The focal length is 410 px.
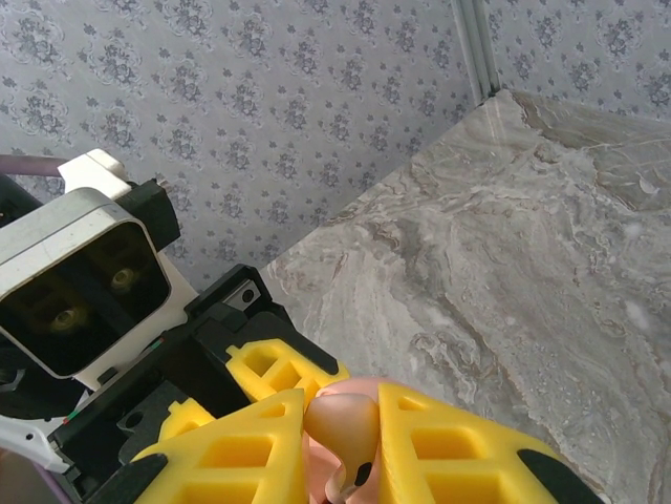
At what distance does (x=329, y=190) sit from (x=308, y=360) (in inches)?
25.61

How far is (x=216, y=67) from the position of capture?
0.589 metres

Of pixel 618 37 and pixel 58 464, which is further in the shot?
pixel 618 37

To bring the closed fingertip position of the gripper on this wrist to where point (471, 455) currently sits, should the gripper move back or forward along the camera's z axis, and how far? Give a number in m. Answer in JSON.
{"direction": "back", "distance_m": 0.023}

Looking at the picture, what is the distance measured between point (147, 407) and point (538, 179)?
1.873 feet

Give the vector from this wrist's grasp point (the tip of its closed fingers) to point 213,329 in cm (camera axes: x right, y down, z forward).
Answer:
(-4.7, -0.7, 5.8)

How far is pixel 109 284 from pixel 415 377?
15.34 inches

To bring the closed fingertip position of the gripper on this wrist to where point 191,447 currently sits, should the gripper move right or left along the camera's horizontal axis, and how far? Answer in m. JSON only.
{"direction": "left", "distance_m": 0.025}

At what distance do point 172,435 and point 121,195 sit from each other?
0.076 m

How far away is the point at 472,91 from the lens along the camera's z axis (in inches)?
31.81

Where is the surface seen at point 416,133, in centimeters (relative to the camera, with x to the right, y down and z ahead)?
(15.6, -23.1, 79.7)

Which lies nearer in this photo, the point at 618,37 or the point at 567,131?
the point at 618,37

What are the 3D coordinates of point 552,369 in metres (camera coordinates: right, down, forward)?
(0.209, 0.113, 0.394)

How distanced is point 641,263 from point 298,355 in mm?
436

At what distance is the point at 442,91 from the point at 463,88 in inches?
2.01

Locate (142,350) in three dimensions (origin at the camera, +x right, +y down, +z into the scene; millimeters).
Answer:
(-75, 37, 156)

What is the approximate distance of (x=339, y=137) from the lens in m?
0.728

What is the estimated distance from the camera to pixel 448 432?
7.1 cm

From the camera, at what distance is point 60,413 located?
0.555ft

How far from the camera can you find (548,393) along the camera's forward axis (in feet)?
1.252

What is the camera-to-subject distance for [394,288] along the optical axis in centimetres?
54.9

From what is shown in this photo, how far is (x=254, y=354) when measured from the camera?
144mm

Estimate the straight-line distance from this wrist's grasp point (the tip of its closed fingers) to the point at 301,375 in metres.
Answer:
0.048

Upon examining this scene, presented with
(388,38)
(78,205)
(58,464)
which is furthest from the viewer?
(388,38)

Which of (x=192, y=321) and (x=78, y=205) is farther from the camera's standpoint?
(x=192, y=321)

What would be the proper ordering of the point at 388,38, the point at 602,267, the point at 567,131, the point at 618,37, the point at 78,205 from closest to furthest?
the point at 78,205, the point at 602,267, the point at 618,37, the point at 567,131, the point at 388,38

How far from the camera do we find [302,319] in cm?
58.5
